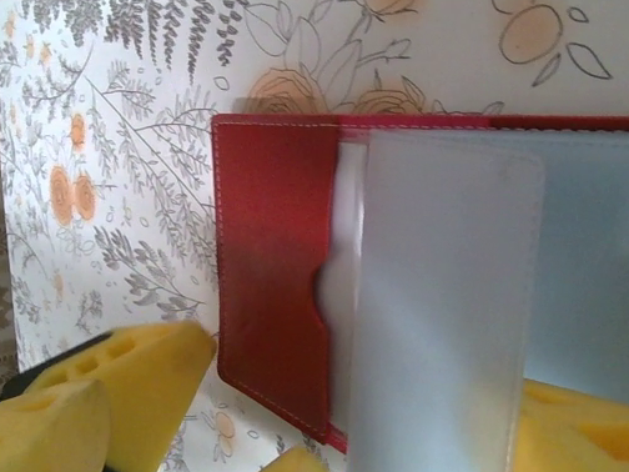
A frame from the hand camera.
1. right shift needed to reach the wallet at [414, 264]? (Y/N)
Y.
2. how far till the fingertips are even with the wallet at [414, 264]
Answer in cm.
Something like 1.9 cm.
